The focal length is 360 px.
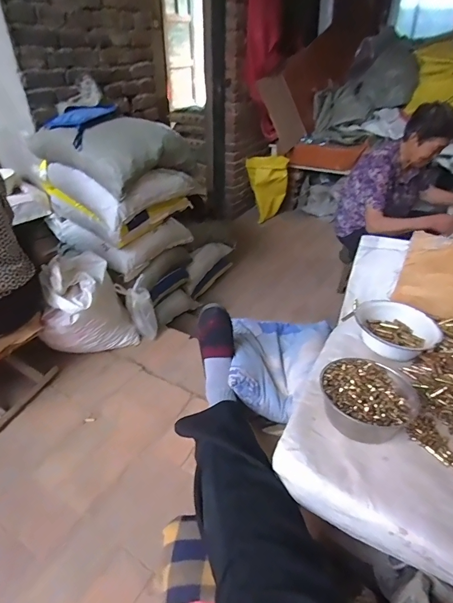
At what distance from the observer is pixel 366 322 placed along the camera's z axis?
2.894 ft

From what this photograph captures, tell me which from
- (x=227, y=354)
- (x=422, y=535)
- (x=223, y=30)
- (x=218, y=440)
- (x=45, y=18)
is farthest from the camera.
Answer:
(x=223, y=30)

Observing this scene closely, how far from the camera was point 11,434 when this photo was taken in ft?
3.56

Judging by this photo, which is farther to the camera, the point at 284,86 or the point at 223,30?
the point at 284,86

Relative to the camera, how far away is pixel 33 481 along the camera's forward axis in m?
0.97

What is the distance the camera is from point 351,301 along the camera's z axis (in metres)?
0.99

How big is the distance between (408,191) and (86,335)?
163.1 centimetres

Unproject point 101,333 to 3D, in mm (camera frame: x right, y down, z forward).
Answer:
(-461, 119, 1340)

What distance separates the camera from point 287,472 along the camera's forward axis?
0.59 metres

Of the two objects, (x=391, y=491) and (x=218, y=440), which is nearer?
(x=391, y=491)

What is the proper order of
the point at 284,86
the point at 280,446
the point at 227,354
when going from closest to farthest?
the point at 280,446 → the point at 227,354 → the point at 284,86

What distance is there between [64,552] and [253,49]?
2493mm

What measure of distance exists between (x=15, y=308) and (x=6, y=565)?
0.67 m

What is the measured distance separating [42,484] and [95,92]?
1.36m

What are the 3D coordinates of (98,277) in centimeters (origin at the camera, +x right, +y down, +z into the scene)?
(-45.6, -8.6, 130.4)

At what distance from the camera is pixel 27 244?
156.5 cm

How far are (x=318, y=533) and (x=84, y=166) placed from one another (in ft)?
4.10

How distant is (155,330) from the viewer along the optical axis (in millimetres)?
1460

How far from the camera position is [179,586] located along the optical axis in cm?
56.8

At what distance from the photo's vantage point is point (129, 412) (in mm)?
1173

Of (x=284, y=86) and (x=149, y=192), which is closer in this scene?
(x=149, y=192)

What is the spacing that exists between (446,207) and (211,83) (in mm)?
1626

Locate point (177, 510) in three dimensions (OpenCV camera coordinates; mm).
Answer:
(-123, 528, 921)
